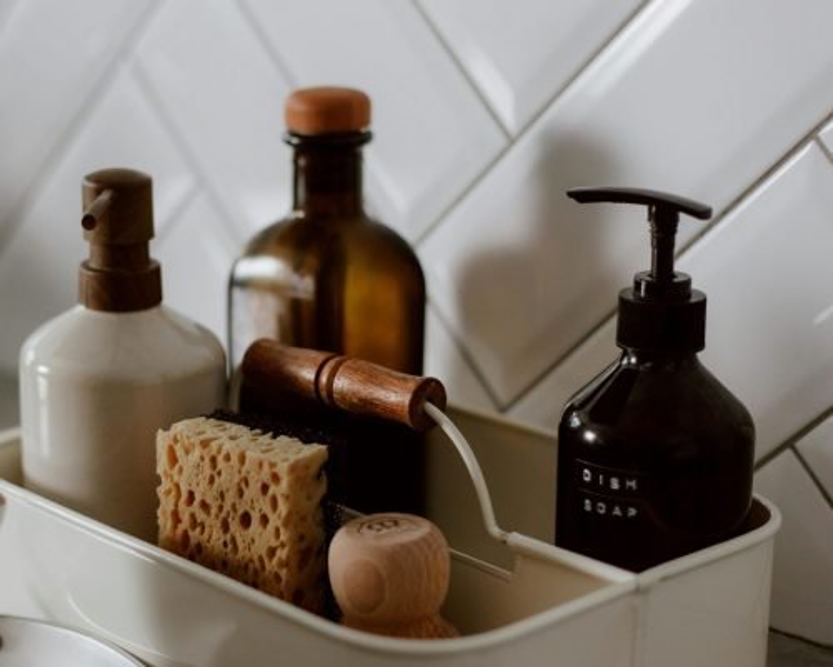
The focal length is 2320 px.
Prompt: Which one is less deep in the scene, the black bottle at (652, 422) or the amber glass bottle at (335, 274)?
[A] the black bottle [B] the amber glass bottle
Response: A

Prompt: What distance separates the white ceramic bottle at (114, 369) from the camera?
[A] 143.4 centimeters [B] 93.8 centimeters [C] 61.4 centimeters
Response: B

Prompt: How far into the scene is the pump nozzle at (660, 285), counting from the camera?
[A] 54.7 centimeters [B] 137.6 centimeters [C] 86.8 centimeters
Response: C

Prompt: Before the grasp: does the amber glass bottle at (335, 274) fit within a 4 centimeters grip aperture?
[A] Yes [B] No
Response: B

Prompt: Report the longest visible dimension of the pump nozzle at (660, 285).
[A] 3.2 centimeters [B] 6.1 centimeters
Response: B

